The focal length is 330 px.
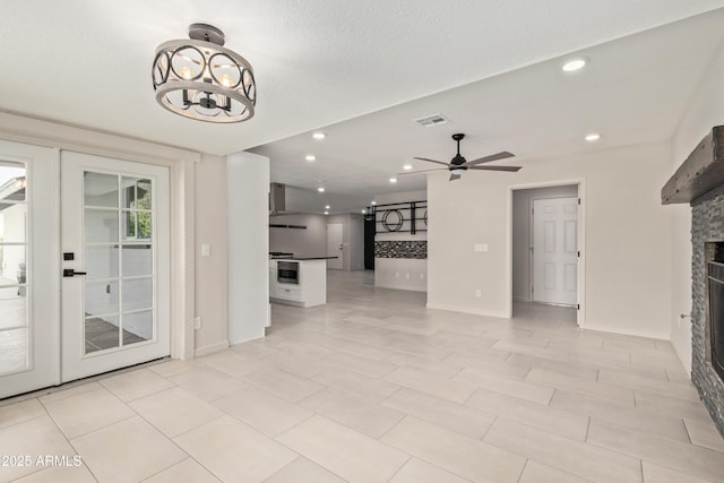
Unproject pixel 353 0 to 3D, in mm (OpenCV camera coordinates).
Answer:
(-34, -969, 1343)

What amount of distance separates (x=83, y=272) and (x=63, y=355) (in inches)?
28.0

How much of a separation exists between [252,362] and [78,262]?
1.78 meters

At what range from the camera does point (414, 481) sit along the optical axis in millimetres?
1698

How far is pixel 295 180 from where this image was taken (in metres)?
6.77

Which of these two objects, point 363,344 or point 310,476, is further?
point 363,344

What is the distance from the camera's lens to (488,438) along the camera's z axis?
2070mm

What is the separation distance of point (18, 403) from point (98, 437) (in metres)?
1.03

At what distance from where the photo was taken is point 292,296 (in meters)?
6.44

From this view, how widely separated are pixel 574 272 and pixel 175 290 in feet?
20.9

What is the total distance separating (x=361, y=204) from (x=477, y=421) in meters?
9.01

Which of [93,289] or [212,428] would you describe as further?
[93,289]

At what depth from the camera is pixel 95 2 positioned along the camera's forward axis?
135 cm

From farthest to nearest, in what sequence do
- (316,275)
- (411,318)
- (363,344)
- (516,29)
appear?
(316,275) > (411,318) > (363,344) > (516,29)

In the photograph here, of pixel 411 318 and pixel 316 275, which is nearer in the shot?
pixel 411 318

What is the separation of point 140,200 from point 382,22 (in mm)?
2982

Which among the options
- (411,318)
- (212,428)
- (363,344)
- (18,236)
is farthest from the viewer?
(411,318)

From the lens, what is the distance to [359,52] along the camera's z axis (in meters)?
1.71

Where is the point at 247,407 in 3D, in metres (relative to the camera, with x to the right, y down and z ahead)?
(-0.85, 1.23, 2.46)

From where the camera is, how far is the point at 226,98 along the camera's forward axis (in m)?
1.79

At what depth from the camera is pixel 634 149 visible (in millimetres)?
4289

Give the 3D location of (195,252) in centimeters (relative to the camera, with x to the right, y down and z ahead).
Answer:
(-178, 12, 356)

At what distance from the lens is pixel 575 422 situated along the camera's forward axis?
225 cm
